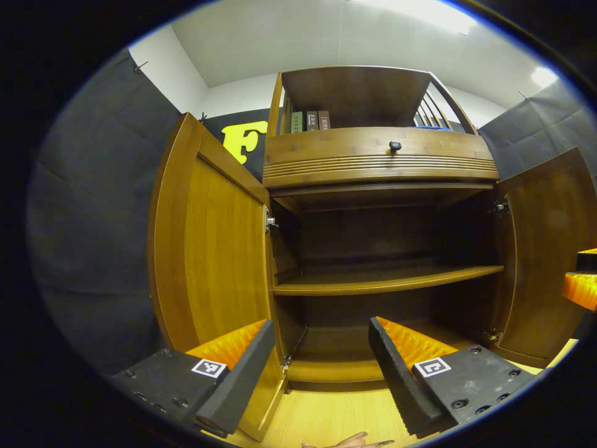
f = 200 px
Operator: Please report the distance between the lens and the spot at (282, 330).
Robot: Close to 418 millimeters.
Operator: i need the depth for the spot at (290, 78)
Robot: Roughly 568 millimeters.
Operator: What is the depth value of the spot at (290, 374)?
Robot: Roughly 382 millimeters.
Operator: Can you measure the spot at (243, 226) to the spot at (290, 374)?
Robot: Around 454 millimeters.
